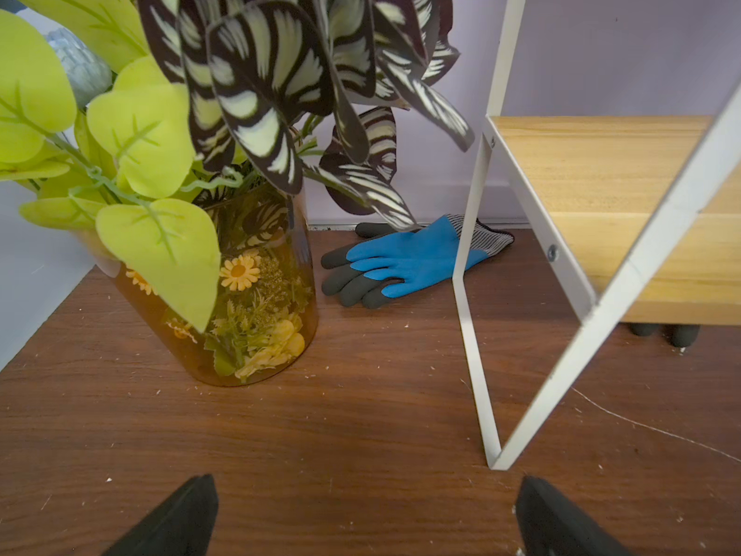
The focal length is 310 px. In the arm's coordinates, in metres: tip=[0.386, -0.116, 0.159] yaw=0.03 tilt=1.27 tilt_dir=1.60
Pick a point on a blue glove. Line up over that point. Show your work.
Blue glove: pixel (410, 258)
Going straight down, the gripper lands: below the image
Offset right in the image ≈ 0.059 m
Offset up in the image ≈ 0.256 m
Image right, in the arm's axes = (cos(yaw), sin(yaw)) = (cos(0.03), sin(0.03)) = (1.000, 0.030)
Image up, in the arm's axes = (-sin(yaw), cos(yaw)) = (-0.030, 1.000)
Move = offset right × image right + offset up × image up = 0.059 × (1.000, 0.030) + 0.256 × (-0.030, 1.000) = (0.051, 0.258) m
Target = tip + move = (0.386, -0.116) + (0.051, 0.258) = (0.437, 0.142) m
Distance to move = √(0.051² + 0.258²) = 0.263 m
Already lined up (within 0.02 m)? 0.263 ≥ 0.02, so no
